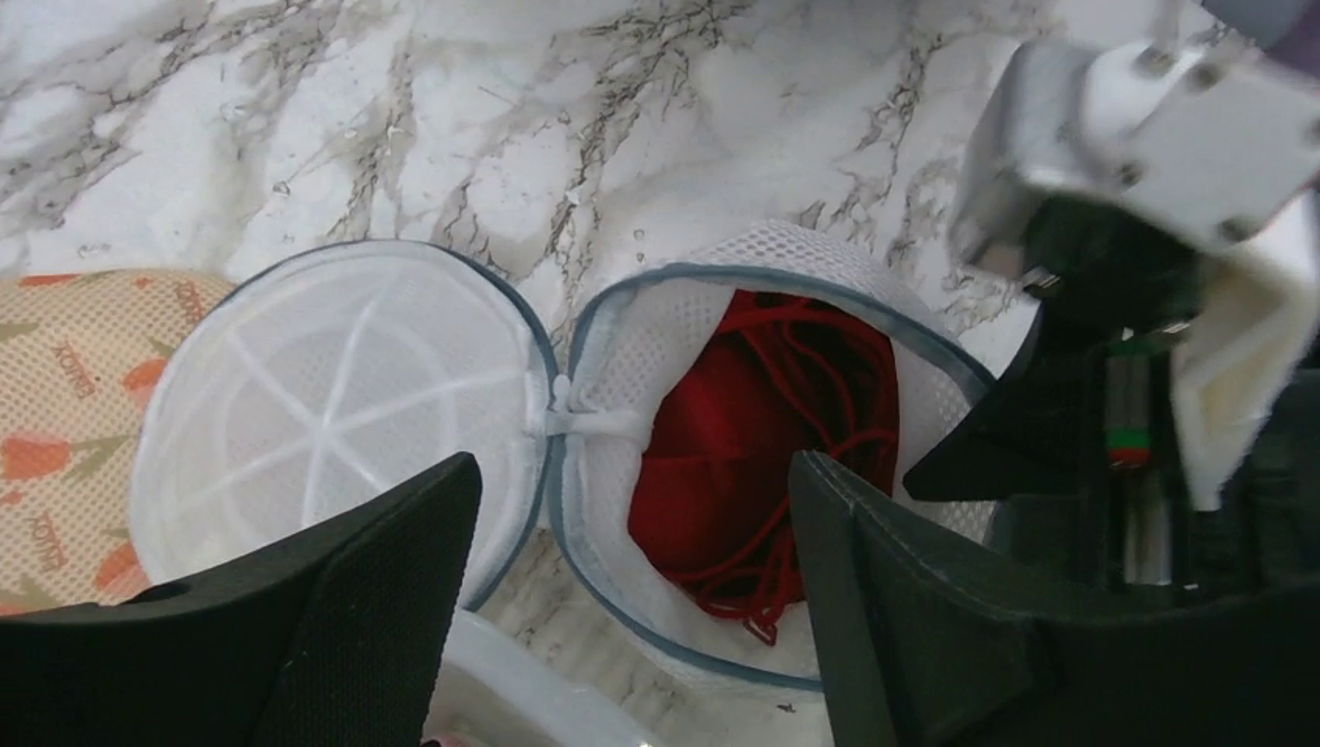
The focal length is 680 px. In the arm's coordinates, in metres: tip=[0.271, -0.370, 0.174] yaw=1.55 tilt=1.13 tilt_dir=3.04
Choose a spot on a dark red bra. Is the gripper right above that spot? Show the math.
Dark red bra: at (763, 452)
Spot straight below the gripper: (594, 499)
Offset right in the image ~ 0.074 m
Offset up in the image ~ 0.024 m
Image right, in the arm's axes = (cos(yaw), sin(yaw)) = (cos(1.55), sin(1.55)) = (0.021, 1.000)
Image up, in the arm's axes = (-sin(yaw), cos(yaw)) = (-1.000, 0.021)
Move = offset right * image right + offset up * image up = 0.074 * (0.021, 1.000) + 0.024 * (-1.000, 0.021) = (-0.022, 0.075) m
New position = tip + move = (0.271, -0.370) + (-0.022, 0.075) = (0.249, -0.295) m
Distance to move = sqrt((-0.022)**2 + 0.075**2) = 0.078 m
Lined up (within 0.02 m)? 0.078 >= 0.02, so no
